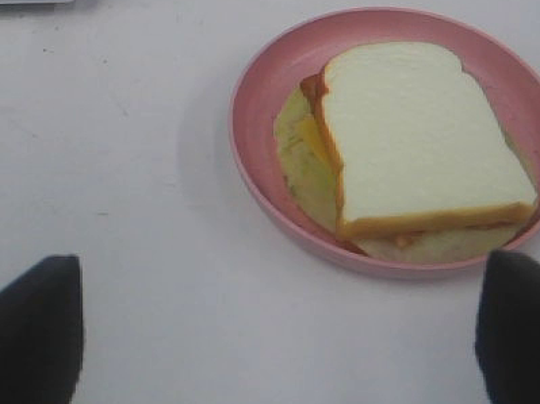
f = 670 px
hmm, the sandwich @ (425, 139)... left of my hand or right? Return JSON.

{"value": "right"}

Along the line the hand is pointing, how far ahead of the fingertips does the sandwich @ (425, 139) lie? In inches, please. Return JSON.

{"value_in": 10.0}

